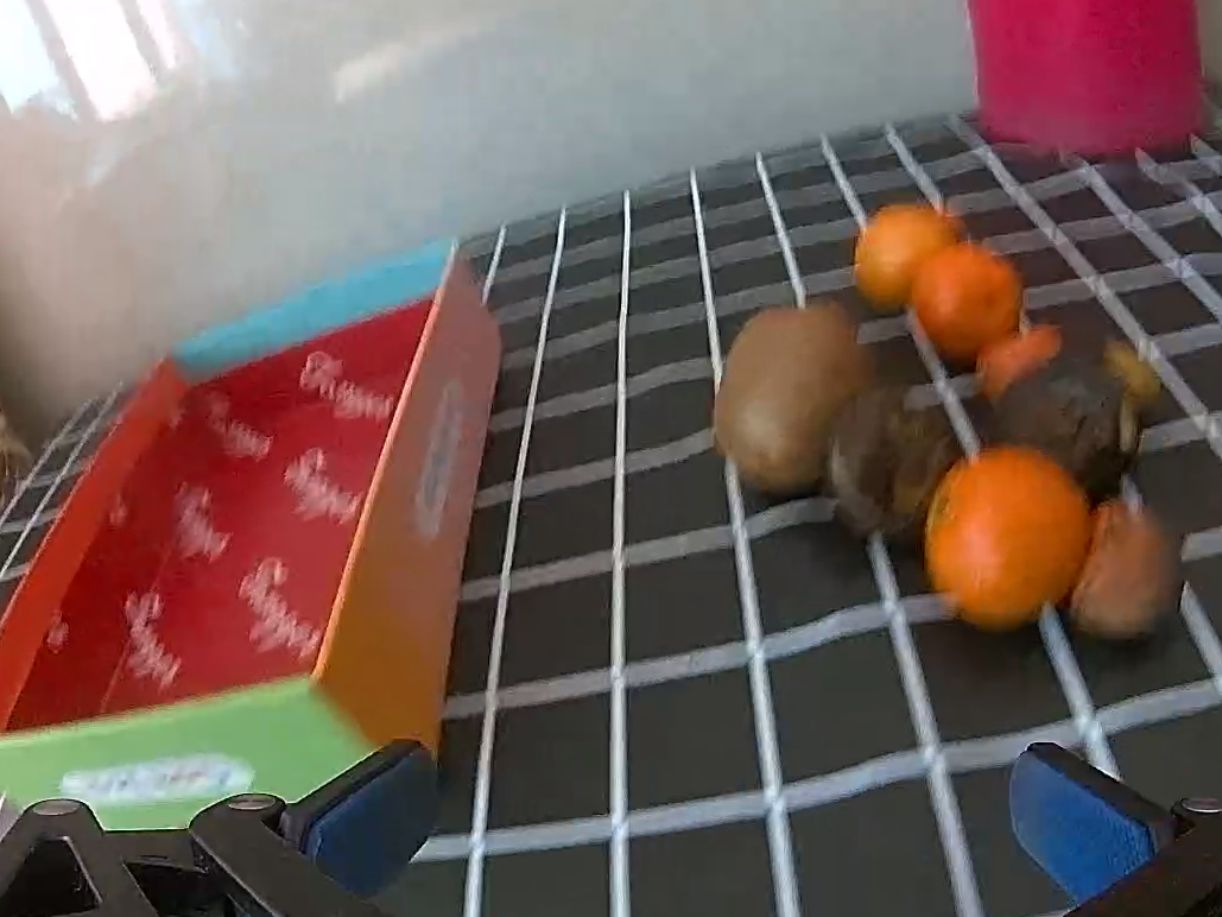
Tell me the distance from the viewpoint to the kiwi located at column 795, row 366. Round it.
25 centimetres.
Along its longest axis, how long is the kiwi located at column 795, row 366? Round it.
6 centimetres.
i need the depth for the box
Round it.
30 centimetres.
